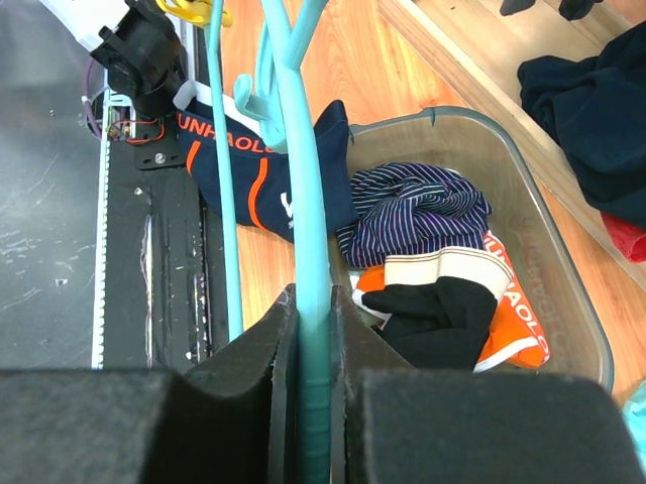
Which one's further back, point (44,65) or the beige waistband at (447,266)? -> point (44,65)
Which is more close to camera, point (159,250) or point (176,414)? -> point (176,414)
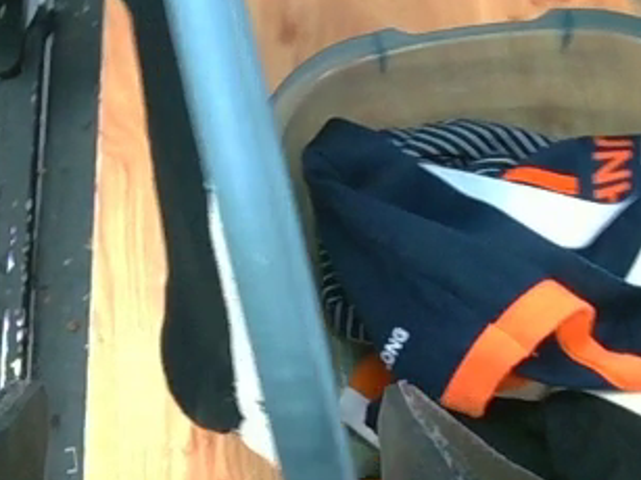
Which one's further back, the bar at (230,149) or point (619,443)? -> point (619,443)
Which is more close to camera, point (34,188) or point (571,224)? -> point (571,224)
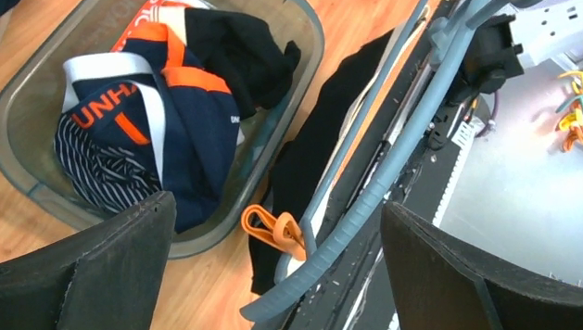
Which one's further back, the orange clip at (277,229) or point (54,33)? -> point (54,33)
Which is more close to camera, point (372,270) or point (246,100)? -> point (246,100)
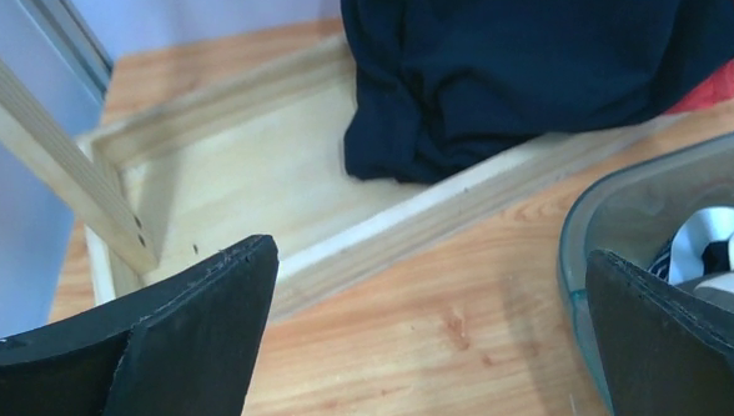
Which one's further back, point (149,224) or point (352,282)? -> point (149,224)
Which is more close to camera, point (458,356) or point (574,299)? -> point (574,299)
